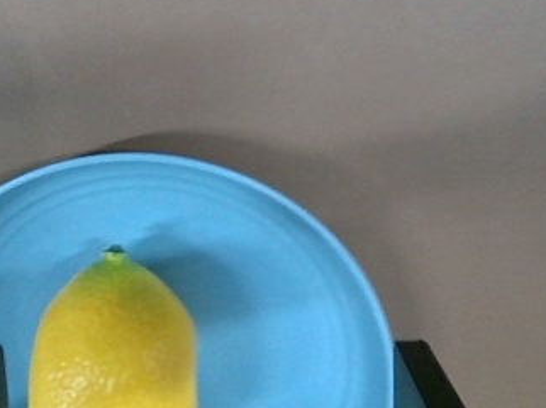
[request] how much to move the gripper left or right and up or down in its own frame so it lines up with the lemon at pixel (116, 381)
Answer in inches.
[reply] Left: 1.2 in, down: 1.3 in.
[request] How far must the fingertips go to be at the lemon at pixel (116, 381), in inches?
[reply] 2.5 in.
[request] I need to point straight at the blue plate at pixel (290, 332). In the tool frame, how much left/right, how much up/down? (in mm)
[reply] Right: 30 mm, down: 41 mm.
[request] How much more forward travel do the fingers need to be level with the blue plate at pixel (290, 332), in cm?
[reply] 9.8 cm.
